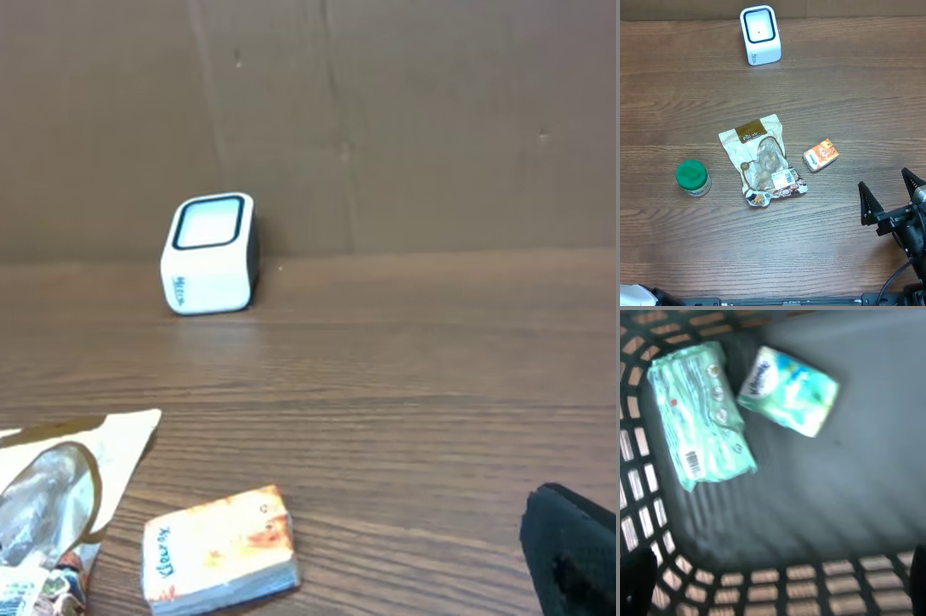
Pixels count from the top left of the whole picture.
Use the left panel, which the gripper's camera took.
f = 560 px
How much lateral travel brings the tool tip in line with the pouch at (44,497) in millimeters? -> left by 144 millimeters
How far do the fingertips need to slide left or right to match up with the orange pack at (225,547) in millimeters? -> left by 20 millimeters
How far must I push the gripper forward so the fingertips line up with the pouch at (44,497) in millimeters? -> 206 millimeters
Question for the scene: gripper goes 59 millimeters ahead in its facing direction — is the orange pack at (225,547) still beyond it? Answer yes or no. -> yes
